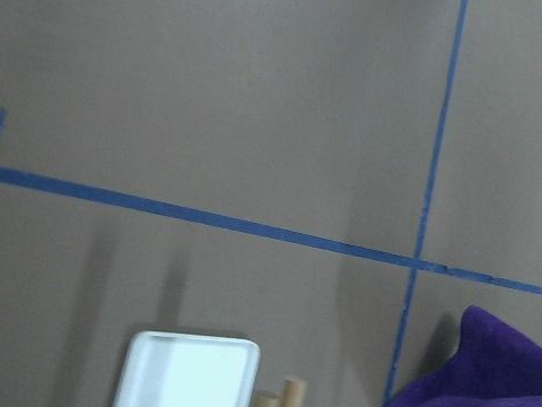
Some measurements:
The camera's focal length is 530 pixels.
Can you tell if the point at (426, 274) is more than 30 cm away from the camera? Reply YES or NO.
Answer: YES.
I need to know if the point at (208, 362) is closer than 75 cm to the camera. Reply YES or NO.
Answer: YES.
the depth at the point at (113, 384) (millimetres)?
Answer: 380 mm.
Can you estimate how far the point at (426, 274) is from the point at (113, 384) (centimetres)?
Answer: 33.2 cm.
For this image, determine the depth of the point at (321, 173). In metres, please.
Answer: 0.473 m.
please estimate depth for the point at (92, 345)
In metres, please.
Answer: 0.371 m.
